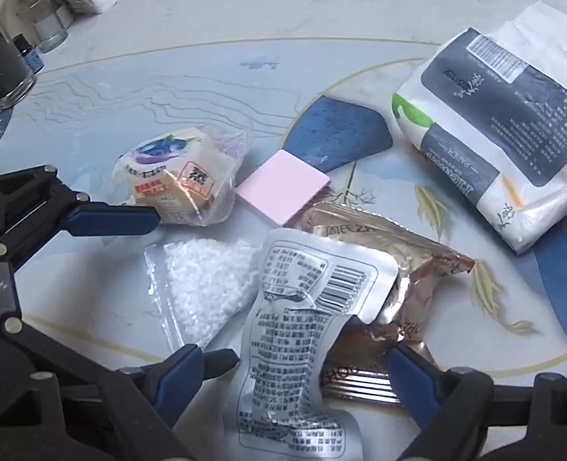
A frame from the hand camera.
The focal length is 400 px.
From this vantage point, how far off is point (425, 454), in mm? 58
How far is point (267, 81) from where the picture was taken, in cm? 31.3
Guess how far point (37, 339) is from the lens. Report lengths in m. 0.128
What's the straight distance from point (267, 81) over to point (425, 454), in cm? 30.2
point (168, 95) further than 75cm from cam nope
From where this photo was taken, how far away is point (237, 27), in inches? 14.9
